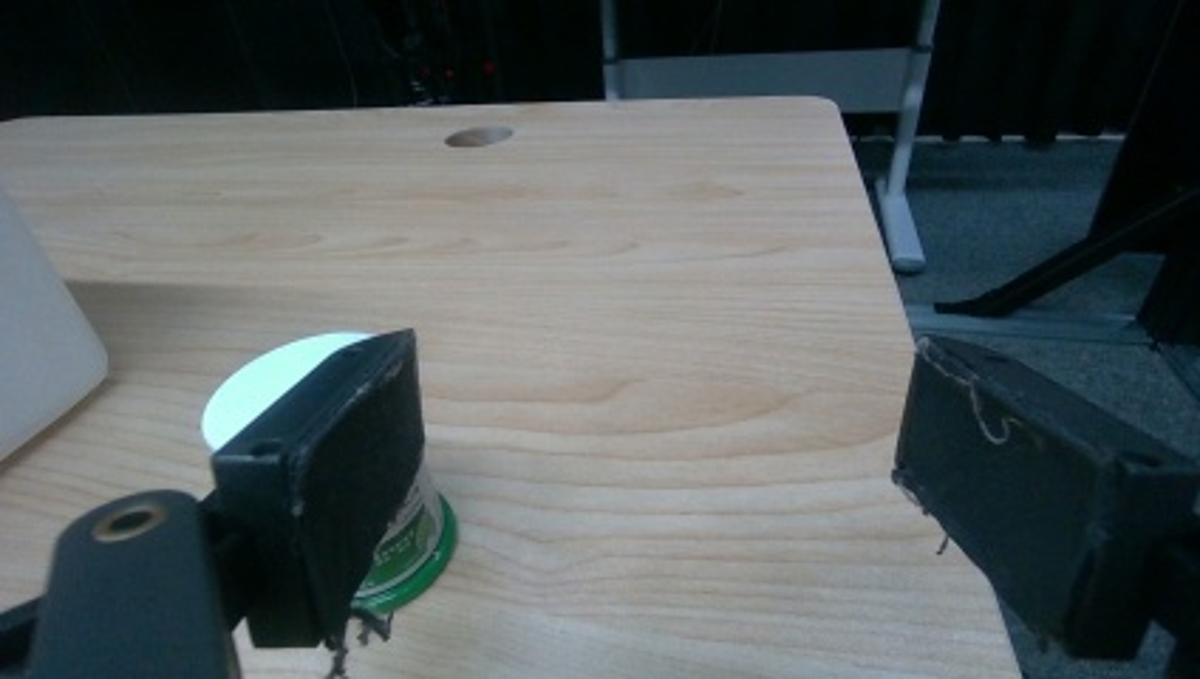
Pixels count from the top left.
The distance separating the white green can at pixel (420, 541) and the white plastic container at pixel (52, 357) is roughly 0.159 m.
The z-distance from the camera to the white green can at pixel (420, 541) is 0.145 m.
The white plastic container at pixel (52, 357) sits 0.205 m from the camera.
